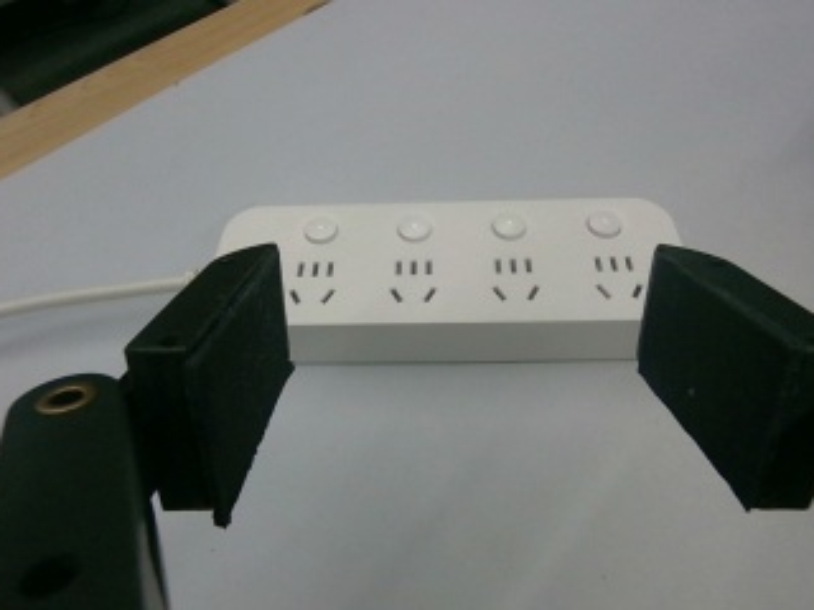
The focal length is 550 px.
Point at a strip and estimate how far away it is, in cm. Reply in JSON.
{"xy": [446, 283], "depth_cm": 23.4}
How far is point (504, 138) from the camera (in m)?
0.33
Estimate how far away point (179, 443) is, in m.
0.08
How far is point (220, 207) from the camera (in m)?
0.31
